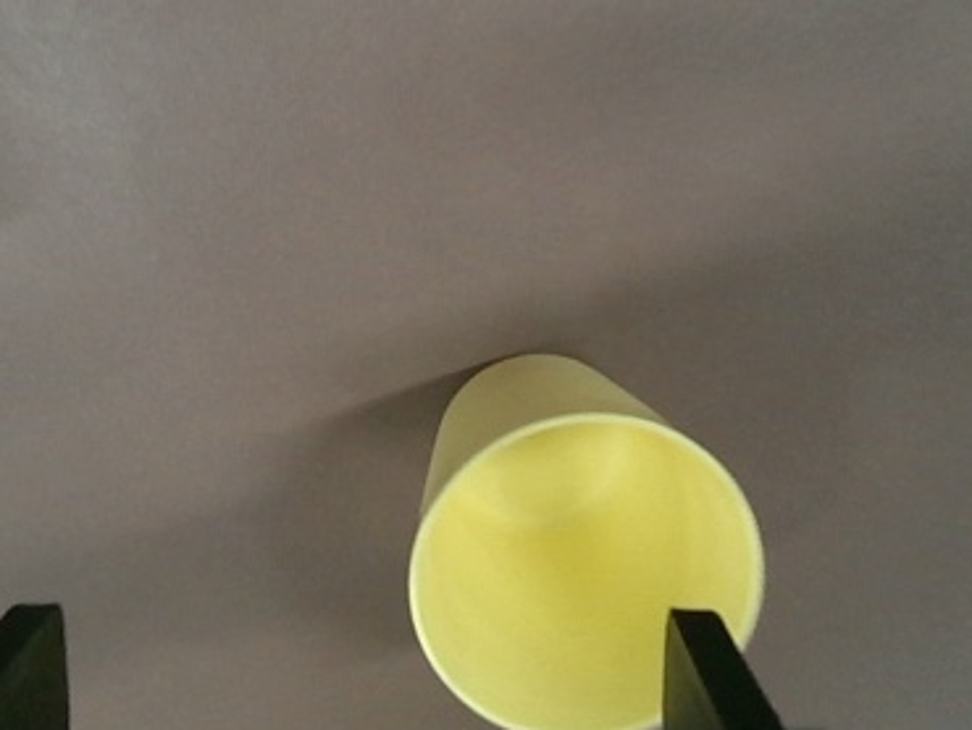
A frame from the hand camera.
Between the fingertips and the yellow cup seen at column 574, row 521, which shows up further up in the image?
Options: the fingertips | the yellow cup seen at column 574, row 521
the yellow cup seen at column 574, row 521
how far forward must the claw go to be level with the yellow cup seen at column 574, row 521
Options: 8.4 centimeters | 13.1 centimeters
13.1 centimeters
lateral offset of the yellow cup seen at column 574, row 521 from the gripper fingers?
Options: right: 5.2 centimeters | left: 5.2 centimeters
right: 5.2 centimeters
